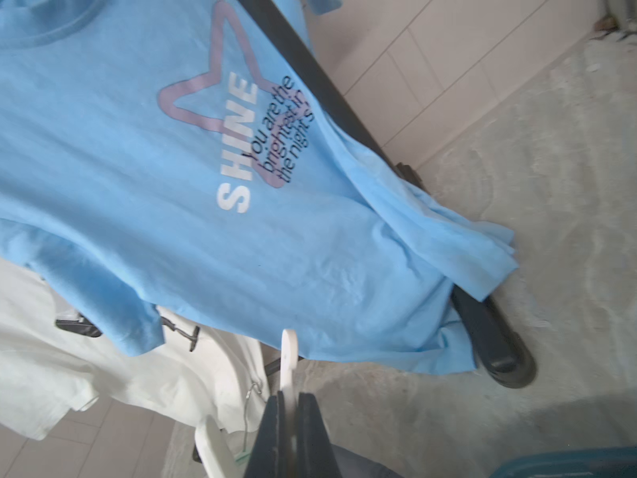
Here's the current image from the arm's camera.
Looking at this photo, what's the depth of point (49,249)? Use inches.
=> 7.3 inches
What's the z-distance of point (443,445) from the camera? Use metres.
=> 0.282 metres
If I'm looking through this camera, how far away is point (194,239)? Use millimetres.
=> 245 millimetres
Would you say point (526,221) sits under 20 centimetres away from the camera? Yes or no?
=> no
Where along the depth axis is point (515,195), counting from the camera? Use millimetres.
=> 382 millimetres
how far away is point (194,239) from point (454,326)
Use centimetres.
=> 30.3 centimetres
